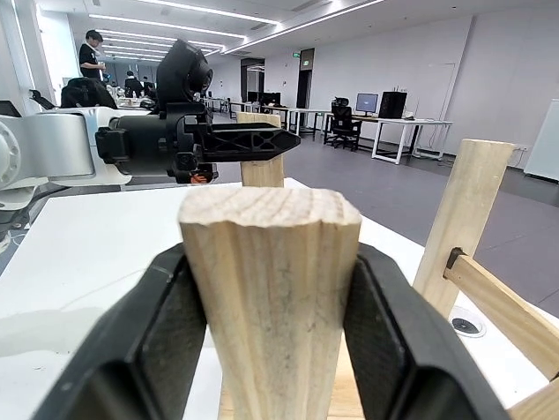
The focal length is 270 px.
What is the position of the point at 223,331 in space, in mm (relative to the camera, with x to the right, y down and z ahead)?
(-17, 36, 78)

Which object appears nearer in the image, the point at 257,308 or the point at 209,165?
the point at 257,308

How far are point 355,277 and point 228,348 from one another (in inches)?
1.78

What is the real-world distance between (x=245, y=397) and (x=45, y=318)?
354 mm

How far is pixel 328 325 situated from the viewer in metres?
0.079

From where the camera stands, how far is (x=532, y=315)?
16.2 cm

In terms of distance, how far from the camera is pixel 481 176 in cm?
21.3

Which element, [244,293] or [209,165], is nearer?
[244,293]

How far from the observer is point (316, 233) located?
0.218 ft

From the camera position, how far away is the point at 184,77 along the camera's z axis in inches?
8.45

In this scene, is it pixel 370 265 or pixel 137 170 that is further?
pixel 137 170

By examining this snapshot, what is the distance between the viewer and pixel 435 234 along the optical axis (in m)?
0.238

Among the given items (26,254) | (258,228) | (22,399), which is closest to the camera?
(258,228)

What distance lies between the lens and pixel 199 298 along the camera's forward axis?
0.075 meters

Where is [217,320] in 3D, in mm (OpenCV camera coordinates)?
(-18, 32, 76)

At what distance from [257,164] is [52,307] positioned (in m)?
0.329

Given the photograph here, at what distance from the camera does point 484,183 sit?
21.6 centimetres

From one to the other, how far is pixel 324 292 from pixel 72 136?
0.235 meters

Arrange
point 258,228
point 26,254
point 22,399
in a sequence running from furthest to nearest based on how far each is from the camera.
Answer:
1. point 26,254
2. point 22,399
3. point 258,228

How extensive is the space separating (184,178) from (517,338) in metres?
0.261

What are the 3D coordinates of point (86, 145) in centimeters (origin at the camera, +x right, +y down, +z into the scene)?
(-15.3, -5.1, 21.6)

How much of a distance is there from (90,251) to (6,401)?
271 mm

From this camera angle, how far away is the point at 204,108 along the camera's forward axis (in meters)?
0.219
